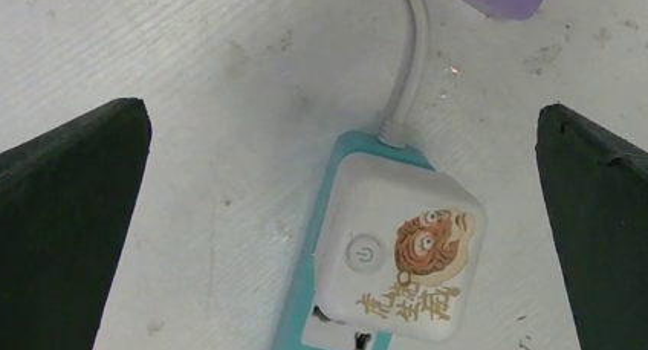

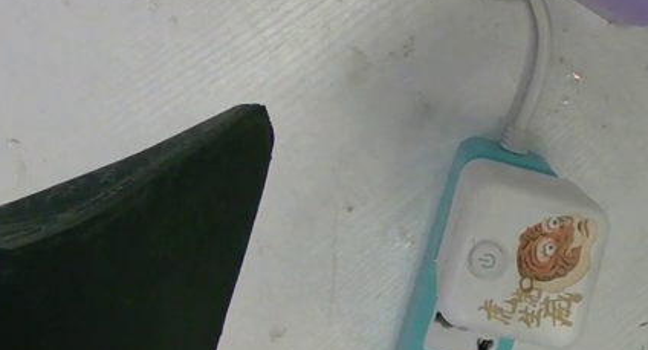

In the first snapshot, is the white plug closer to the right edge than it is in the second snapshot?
No
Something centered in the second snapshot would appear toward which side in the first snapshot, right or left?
Left
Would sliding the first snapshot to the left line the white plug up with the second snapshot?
No
